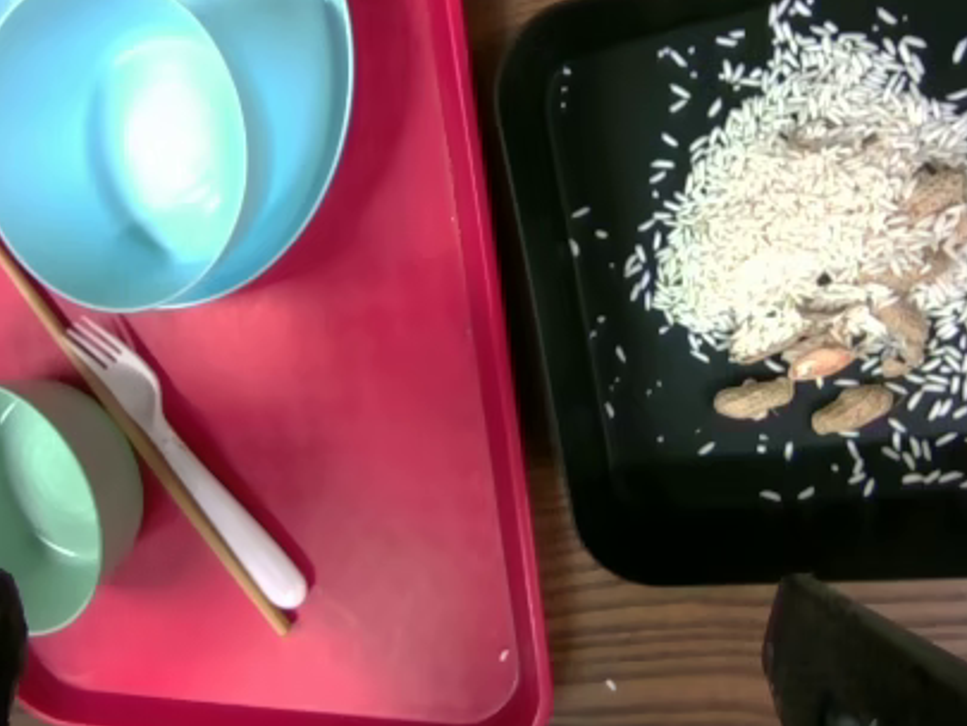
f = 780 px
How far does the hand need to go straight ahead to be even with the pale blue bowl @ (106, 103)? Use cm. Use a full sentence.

The fingertips would come level with the pale blue bowl @ (106, 103) after a forward move of 26 centimeters.

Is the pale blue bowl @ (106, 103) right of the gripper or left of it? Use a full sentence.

The pale blue bowl @ (106, 103) lies to the gripper's left.

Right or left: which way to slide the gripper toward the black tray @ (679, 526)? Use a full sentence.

To bring the tool in line with the black tray @ (679, 526), nudge it right.

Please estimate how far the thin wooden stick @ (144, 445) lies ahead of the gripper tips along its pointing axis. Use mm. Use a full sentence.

Along where the gripper points, the separation between its tips and the thin wooden stick @ (144, 445) is 225 millimeters.

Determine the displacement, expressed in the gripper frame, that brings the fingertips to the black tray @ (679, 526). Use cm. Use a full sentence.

The hand-frame displacement from the fingertips to the black tray @ (679, 526) is 10 centimeters right, 11 centimeters down and 15 centimeters forward.

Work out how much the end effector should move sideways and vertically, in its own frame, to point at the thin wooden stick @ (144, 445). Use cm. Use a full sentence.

To line the gripper up with the thin wooden stick @ (144, 445) in its own frame, it should move 12 centimeters left and 12 centimeters down.

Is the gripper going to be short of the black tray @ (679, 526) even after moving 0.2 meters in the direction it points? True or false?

false

